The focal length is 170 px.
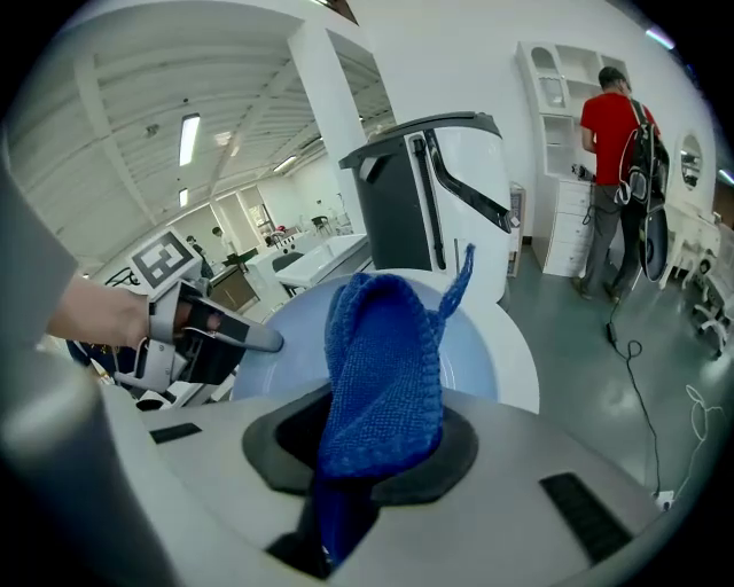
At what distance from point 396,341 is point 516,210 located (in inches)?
55.91

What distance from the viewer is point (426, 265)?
0.765 metres

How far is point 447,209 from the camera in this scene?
0.582 meters

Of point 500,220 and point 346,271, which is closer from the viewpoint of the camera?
point 500,220

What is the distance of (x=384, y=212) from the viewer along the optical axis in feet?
2.391

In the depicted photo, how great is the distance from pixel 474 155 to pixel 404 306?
709 mm

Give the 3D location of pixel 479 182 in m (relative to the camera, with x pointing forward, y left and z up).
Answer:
(0.494, -0.418, 0.388)

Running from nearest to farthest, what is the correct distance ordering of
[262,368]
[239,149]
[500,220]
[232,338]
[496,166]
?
[232,338]
[262,368]
[496,166]
[500,220]
[239,149]

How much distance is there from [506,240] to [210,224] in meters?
6.640

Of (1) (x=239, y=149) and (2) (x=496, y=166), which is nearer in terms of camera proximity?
(2) (x=496, y=166)

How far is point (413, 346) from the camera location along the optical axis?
0.220ft

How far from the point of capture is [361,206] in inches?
32.44

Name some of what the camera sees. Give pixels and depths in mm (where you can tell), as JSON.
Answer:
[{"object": "cloth", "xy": [385, 367], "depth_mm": 65}, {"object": "plate", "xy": [477, 355]}]

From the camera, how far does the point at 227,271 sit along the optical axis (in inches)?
89.83

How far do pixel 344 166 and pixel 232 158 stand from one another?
12.585 ft

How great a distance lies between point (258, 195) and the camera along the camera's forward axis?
477.9cm

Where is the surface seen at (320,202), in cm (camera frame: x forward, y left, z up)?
(501.5, 136.5, 278.1)

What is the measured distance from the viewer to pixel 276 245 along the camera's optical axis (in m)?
3.236
